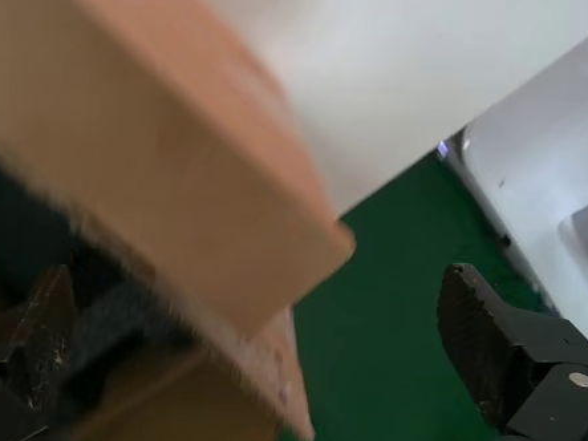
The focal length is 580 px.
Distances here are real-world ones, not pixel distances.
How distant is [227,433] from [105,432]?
120 mm

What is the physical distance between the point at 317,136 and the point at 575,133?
1.981 ft

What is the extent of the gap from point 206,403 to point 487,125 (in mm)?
613

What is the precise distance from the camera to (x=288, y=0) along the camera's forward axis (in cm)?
40.1

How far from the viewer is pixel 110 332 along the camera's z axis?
0.43 metres

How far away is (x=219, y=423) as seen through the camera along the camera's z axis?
17.08 inches

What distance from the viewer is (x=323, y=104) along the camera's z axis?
1.450 feet

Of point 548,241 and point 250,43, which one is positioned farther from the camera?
point 548,241

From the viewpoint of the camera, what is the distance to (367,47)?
42.8cm

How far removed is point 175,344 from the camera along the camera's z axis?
47.9cm

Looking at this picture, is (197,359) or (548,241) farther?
(548,241)

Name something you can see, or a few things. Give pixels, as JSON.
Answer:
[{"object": "small box", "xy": [85, 97]}]

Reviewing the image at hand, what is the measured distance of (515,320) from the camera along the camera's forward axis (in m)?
0.13

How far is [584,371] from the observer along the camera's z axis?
115 mm

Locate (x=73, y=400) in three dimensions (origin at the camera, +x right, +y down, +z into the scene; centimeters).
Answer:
(-19.2, 15.8, 47.7)

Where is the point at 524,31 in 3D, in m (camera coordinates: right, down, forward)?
(0.162, -0.134, 0.445)

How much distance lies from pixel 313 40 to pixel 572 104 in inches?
23.62
